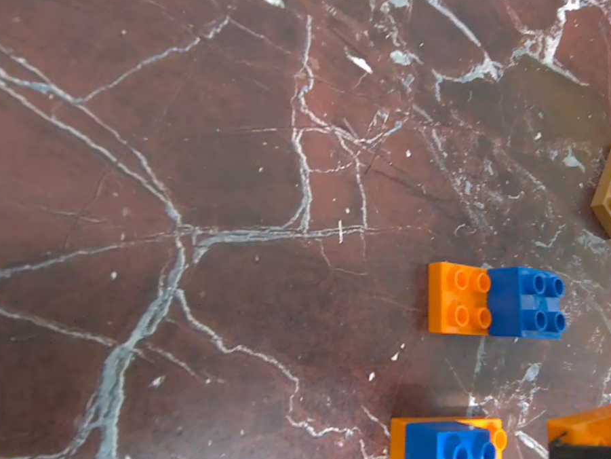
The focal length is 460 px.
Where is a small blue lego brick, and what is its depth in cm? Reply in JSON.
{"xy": [527, 290], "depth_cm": 21.8}
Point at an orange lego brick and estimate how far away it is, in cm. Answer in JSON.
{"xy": [460, 285], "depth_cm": 21.9}
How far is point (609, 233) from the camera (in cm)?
32.3
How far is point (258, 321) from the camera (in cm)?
17.5
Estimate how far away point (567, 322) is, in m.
0.285
